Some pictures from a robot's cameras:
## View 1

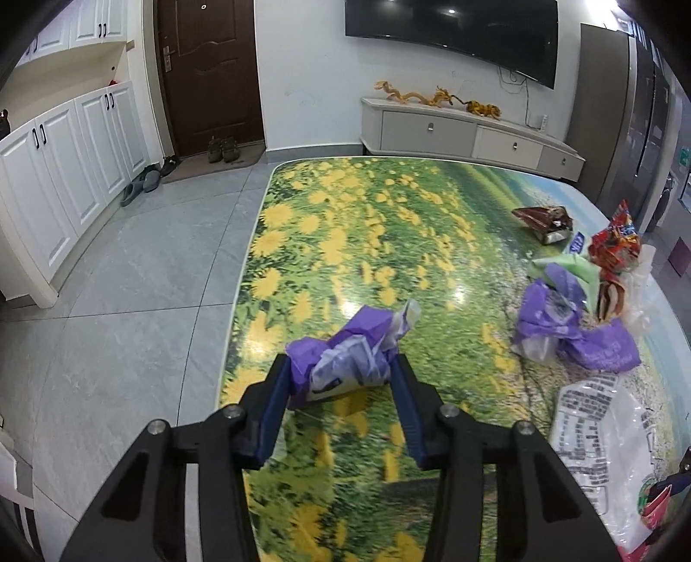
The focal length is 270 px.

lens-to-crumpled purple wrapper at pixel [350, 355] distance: 11.0cm
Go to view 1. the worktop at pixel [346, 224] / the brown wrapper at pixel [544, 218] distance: 20.8cm
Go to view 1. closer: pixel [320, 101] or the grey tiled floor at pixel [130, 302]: the grey tiled floor at pixel [130, 302]
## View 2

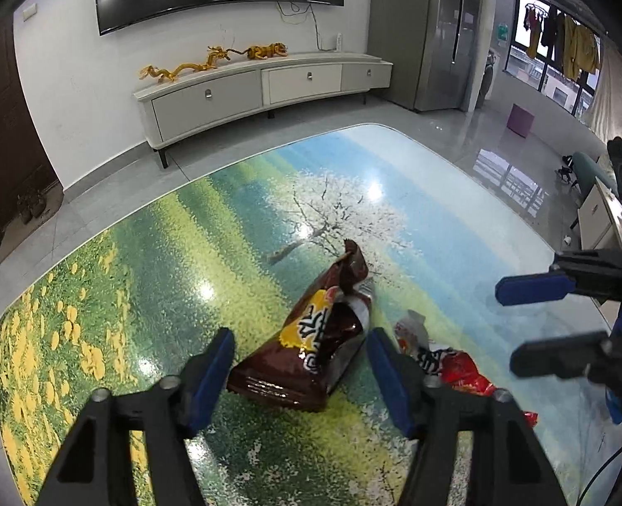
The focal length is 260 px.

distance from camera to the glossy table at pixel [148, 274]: 15.8cm
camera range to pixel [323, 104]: 168.1cm
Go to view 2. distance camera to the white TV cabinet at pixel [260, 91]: 117.7cm
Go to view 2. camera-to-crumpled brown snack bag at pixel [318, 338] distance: 10.3cm
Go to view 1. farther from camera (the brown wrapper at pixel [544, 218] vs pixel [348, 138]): pixel [348, 138]
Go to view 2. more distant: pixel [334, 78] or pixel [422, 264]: pixel [334, 78]
